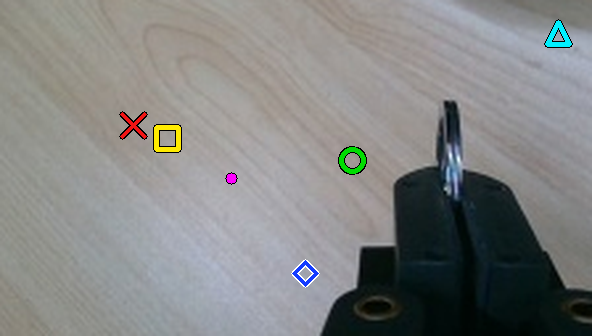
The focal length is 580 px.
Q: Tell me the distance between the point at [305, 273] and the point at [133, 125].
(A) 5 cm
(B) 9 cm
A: B
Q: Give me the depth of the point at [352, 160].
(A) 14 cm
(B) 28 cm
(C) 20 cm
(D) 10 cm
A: C
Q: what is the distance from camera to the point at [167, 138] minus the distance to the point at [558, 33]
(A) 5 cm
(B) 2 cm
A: A
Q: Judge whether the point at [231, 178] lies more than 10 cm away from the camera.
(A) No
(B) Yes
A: B
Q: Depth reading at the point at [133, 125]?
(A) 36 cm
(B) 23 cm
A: B
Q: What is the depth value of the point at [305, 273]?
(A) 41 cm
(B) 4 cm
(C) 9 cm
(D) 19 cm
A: D
